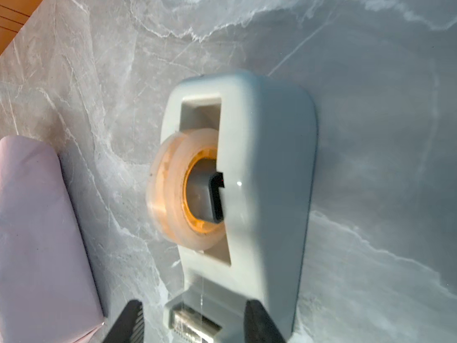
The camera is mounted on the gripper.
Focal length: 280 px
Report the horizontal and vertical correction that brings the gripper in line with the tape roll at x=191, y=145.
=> 0.1 centimeters to the right and 3.9 centimeters up to line up with the tape roll.
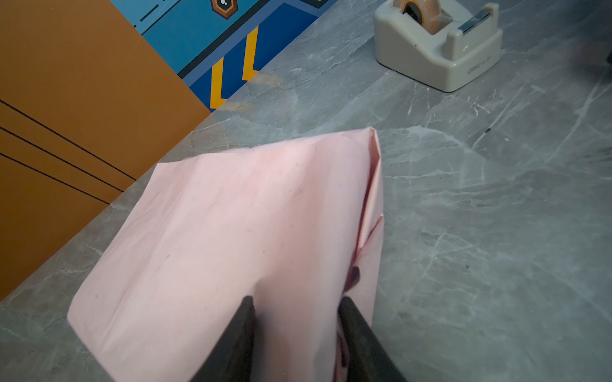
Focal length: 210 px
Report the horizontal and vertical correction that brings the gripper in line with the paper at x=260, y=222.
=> 1.9 centimeters to the left and 2.0 centimeters up to line up with the paper.
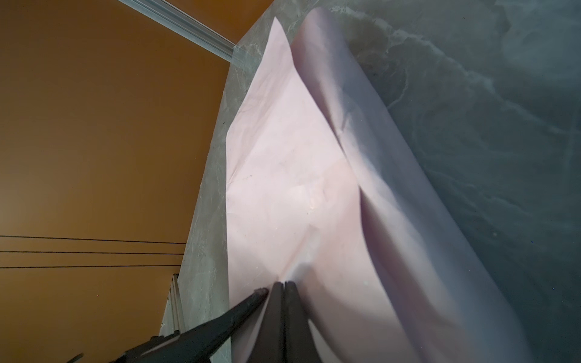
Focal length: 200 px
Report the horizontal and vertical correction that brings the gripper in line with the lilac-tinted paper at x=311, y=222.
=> 1.4 centimeters to the right and 2.4 centimeters up to line up with the lilac-tinted paper.
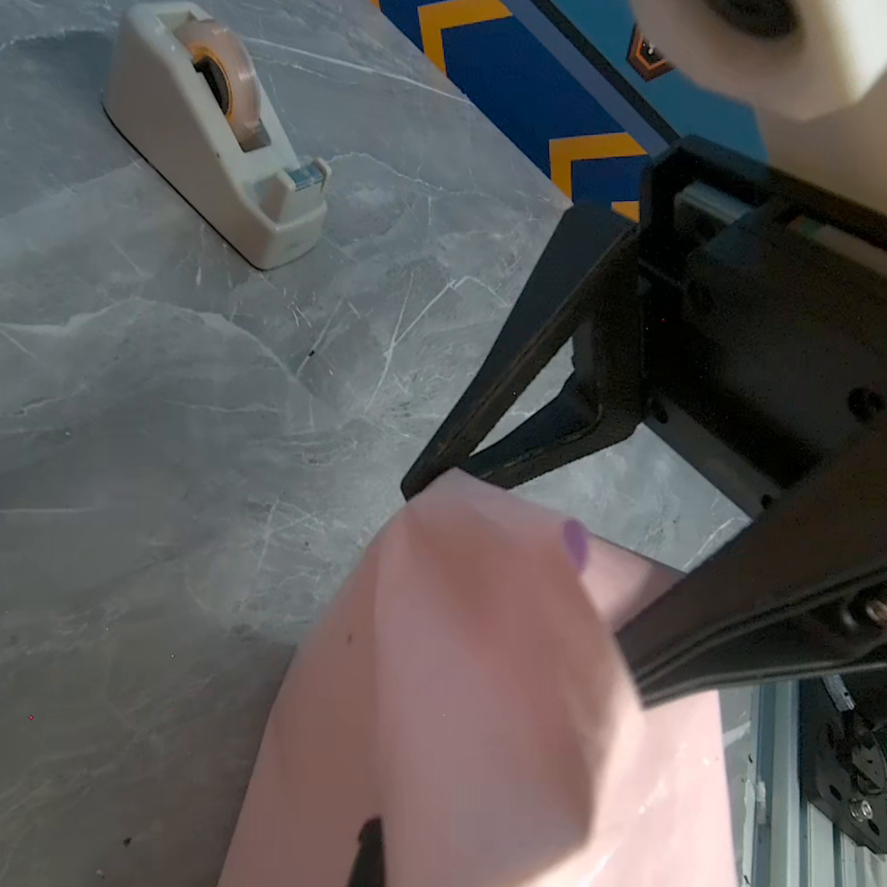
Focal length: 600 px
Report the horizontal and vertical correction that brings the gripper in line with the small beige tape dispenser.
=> 9.6 centimeters to the left and 12.0 centimeters up to line up with the small beige tape dispenser.
